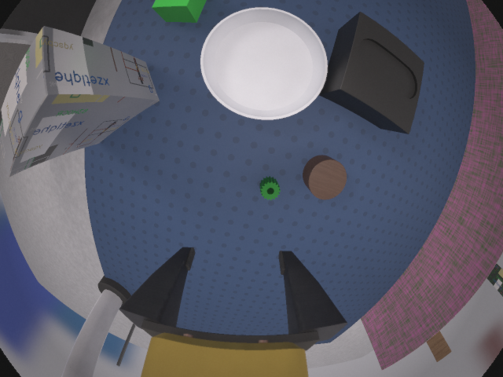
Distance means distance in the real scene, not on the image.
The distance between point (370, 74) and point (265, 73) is 4 inches.
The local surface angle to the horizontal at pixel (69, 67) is 90 degrees.
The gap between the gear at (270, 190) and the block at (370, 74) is 4 inches.
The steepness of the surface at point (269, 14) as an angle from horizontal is 68 degrees.
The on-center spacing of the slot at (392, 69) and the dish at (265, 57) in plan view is 5 inches.
